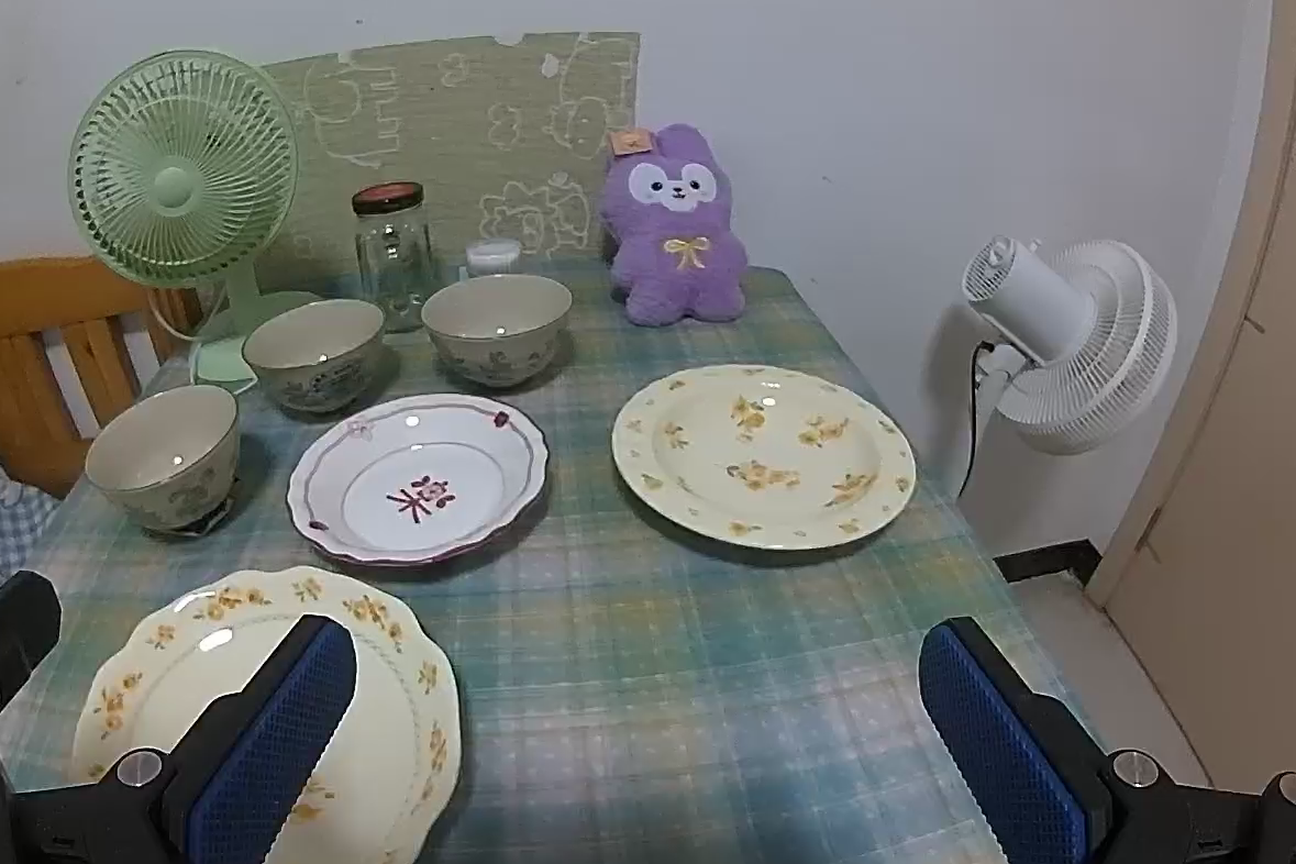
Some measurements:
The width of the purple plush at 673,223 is 12.6 cm.
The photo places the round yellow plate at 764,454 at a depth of 48.5 cm.
